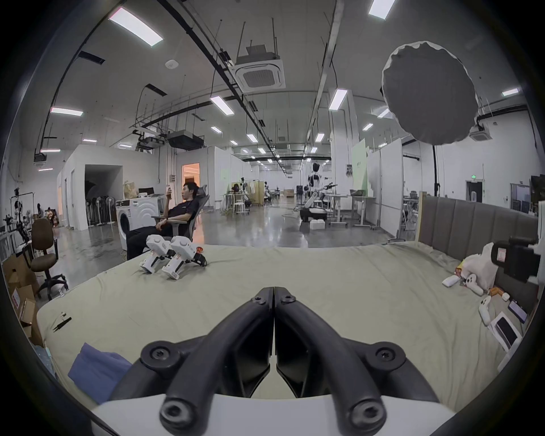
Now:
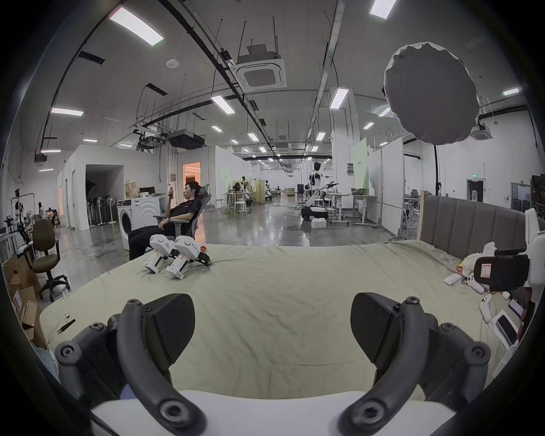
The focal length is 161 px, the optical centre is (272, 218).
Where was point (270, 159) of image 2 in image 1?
[269, 160]
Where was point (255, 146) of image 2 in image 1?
[255, 147]
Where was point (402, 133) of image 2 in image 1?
[401, 134]
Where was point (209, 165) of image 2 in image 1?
[208, 166]
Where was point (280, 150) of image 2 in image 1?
[279, 151]
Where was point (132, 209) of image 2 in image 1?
[131, 210]
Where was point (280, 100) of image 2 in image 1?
[279, 102]
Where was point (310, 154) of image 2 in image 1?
[309, 155]
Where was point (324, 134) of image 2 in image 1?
[323, 135]
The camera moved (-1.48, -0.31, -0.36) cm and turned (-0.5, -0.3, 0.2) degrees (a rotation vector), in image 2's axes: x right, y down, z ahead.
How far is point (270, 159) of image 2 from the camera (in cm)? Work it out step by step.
In image 1: (269, 160)
Lens distortion: small
Corrected for the turn = (269, 160) rotated by (0.5, 0.3, -0.2) degrees = (270, 158)
Shift in y = 158 - 159 = -1 px, too small to triangulate
Depth by eye ~ 715.2 cm
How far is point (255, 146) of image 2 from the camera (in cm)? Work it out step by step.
In image 1: (255, 147)
Lens distortion: small
Corrected for the turn = (255, 147) rotated by (0.5, 0.3, -0.2) degrees = (256, 145)
Shift in x = 256 - 255 = 1 px, too small to triangulate
Depth by eye ~ 732.1 cm
